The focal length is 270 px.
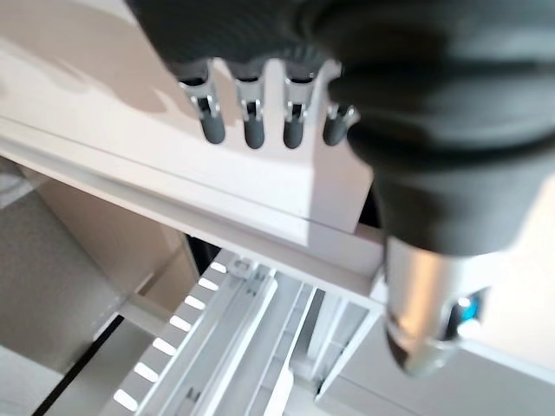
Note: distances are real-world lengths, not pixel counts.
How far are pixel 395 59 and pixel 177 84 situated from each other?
8.11 inches

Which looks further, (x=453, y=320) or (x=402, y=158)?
(x=453, y=320)

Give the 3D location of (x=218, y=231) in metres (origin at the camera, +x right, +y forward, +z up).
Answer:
(-0.069, 0.289, -0.009)

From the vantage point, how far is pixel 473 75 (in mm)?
44

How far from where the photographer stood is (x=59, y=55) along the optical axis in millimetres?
250

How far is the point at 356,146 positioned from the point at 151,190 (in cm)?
32.3

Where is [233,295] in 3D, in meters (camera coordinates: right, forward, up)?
(-0.062, 0.339, -0.090)

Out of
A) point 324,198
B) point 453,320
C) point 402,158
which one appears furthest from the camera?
point 324,198

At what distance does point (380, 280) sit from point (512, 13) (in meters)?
0.206

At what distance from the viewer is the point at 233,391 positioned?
0.271m

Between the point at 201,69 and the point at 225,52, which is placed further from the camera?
the point at 201,69

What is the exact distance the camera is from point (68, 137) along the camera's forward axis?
349mm

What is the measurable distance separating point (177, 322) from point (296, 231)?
7.18 inches

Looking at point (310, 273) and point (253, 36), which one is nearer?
point (253, 36)

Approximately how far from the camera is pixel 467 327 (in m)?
0.079

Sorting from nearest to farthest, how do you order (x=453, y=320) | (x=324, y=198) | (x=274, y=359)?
1. (x=453, y=320)
2. (x=324, y=198)
3. (x=274, y=359)

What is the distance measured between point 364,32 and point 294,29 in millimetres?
19

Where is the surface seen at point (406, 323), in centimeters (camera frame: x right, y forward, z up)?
(3.8, 8.5, -3.2)

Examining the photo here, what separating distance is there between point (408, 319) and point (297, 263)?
179mm

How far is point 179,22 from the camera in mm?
67

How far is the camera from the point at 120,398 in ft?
0.859

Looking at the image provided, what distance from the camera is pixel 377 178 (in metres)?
0.065

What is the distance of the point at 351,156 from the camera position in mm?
180
